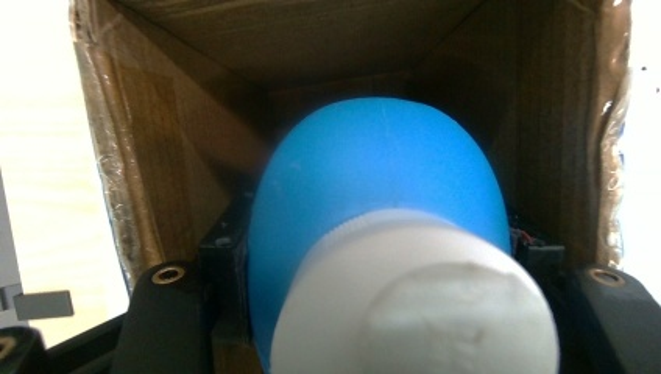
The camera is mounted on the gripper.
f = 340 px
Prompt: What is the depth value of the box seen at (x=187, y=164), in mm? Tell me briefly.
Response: Approximately 96mm.

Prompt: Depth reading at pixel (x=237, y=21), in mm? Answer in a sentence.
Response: The camera is 90mm from pixel (x=237, y=21).

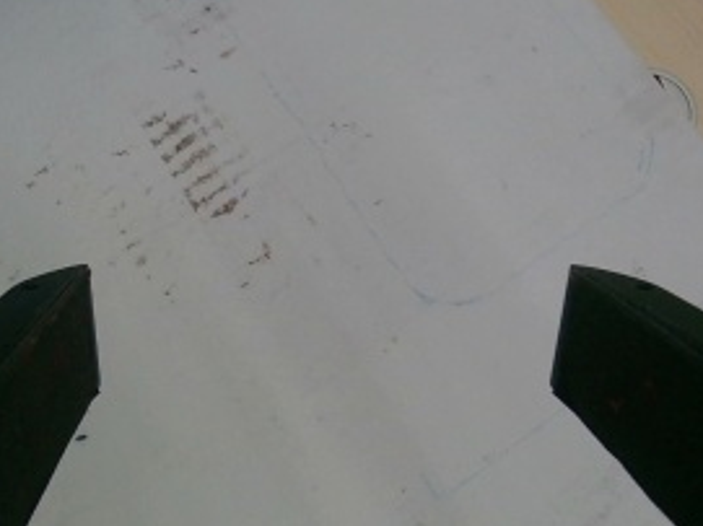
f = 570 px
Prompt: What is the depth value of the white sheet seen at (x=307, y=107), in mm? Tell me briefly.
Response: Approximately 328mm.

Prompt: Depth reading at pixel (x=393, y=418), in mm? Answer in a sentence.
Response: The camera is 303mm from pixel (x=393, y=418).

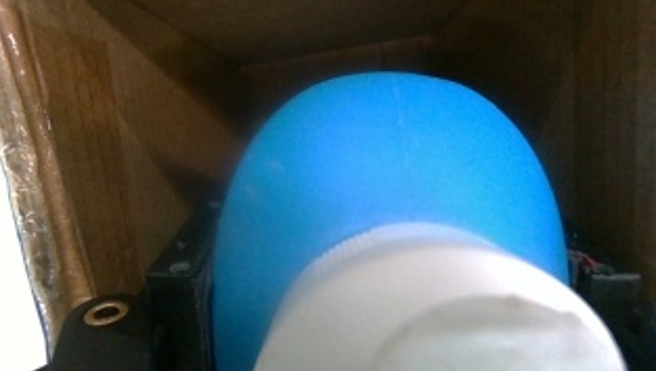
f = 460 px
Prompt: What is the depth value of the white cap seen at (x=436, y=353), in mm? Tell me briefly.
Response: Approximately 51mm.

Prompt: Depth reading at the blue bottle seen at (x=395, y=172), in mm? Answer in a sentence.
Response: The camera is 75mm from the blue bottle seen at (x=395, y=172).

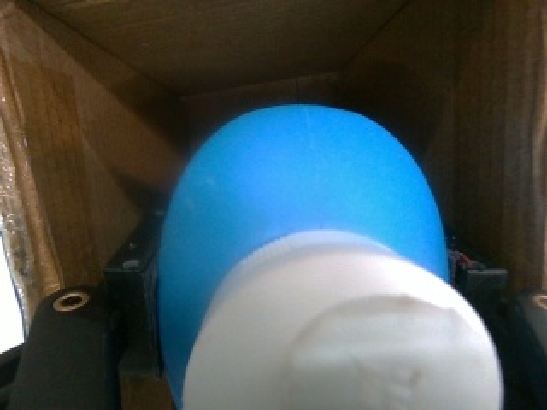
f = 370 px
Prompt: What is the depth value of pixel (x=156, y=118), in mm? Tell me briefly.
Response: Approximately 153mm.

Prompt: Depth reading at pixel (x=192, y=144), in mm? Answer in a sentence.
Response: The camera is 213mm from pixel (x=192, y=144).

